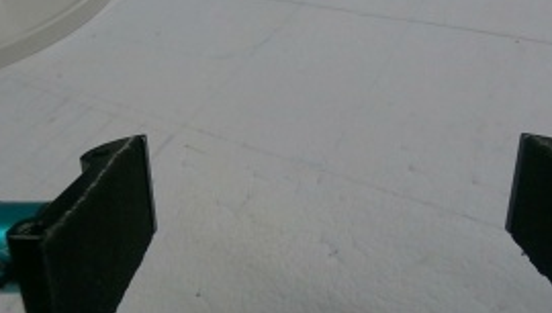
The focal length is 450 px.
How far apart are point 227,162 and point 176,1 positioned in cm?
17.0

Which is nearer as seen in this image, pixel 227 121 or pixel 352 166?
pixel 352 166

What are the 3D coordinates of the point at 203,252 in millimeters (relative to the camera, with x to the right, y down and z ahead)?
(-27, 36, 168)

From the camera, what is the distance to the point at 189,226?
0.178 m

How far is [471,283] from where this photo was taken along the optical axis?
0.145 m

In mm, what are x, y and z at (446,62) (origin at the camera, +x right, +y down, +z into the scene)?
(88, -48, 224)

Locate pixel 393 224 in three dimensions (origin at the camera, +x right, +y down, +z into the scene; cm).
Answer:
(4.4, 2.5, 16.5)

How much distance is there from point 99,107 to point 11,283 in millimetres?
187

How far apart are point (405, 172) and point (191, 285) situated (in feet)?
0.307

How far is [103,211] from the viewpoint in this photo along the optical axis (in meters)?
0.080

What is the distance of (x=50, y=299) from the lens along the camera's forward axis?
0.213 ft

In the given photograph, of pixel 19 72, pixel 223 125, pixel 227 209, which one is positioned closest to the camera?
pixel 227 209

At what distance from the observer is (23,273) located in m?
0.064

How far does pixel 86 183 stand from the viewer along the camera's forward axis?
79 mm

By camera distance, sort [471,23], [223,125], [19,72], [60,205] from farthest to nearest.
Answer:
[19,72] → [471,23] → [223,125] → [60,205]

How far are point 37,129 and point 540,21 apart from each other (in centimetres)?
27.6

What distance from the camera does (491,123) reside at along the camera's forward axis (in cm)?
19.1

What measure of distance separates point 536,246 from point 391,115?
0.391ft

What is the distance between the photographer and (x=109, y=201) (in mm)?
83

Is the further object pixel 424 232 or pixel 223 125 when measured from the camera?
pixel 223 125

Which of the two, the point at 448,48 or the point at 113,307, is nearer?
the point at 113,307

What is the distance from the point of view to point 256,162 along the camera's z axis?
0.195 meters

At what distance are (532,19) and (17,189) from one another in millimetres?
278
